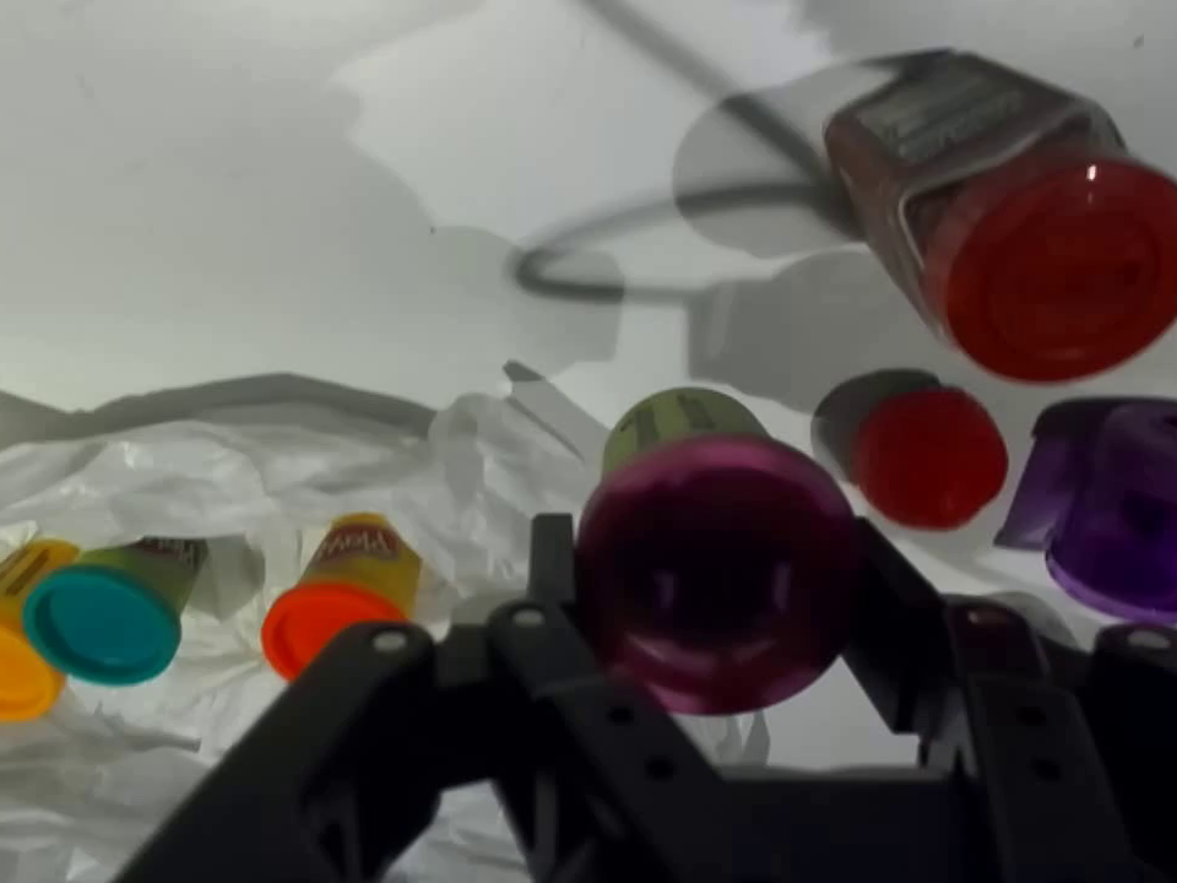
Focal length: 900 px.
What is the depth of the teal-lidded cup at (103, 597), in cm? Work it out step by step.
Real span: about 4.4 cm
Edge pixels: (45, 579), (179, 621)
Span in the image = sqrt((179 - 45)^2 + (621 - 579)^2) = 140 px
Depth = focal length * real span / span in the image = 900 * 4.4 / 140 = 28.3 cm
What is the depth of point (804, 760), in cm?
39.0
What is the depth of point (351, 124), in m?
0.262
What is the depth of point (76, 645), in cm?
31.5
